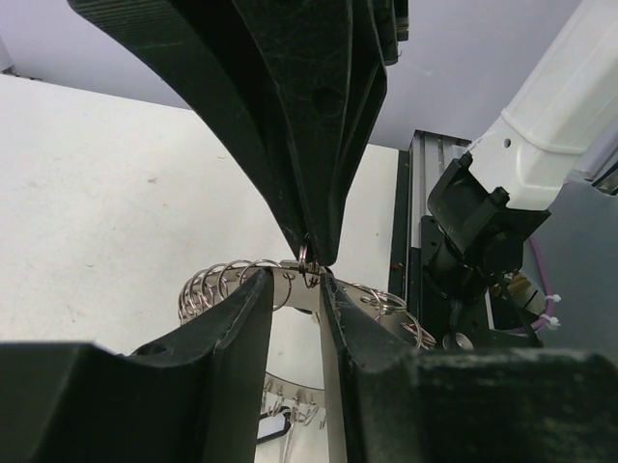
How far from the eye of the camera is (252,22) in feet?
0.253

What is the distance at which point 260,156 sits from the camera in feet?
0.391

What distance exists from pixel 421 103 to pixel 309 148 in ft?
1.772

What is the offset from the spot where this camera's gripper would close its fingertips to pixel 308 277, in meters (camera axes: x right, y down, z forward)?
(0.006, 0.000, 0.009)

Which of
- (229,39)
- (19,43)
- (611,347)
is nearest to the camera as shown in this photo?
(229,39)

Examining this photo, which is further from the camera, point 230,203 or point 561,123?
point 230,203

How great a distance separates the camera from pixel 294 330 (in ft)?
1.206

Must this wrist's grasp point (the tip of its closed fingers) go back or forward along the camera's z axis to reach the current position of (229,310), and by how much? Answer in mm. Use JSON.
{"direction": "back", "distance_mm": 49}

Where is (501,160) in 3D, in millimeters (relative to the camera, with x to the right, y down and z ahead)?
(150, -58, 291)

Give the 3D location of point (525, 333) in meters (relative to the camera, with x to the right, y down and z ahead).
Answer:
(0.226, 0.101, 0.389)

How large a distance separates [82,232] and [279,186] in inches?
15.14

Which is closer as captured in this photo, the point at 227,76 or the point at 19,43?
the point at 227,76

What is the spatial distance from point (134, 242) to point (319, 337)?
0.756ft

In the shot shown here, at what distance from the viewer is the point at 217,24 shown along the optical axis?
0.085 meters

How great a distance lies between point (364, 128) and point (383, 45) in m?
0.033

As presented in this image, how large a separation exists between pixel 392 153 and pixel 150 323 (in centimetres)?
42.0

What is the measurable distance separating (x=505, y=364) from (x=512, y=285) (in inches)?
17.95

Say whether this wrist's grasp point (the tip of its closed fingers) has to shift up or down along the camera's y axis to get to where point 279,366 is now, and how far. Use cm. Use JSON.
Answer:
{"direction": "down", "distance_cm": 10.0}

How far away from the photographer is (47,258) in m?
0.398

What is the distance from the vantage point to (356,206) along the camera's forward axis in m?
0.497

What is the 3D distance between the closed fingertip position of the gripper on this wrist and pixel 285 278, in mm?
11

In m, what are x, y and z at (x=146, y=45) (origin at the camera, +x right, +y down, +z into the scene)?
(-0.037, -0.044, 0.087)

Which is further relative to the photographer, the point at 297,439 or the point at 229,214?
the point at 229,214

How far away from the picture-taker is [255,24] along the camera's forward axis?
0.078 meters

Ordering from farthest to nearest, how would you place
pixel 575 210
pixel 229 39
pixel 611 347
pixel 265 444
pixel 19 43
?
pixel 19 43 → pixel 575 210 → pixel 611 347 → pixel 265 444 → pixel 229 39

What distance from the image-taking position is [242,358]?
84mm

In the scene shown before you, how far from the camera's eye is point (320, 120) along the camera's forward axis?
4.09 inches
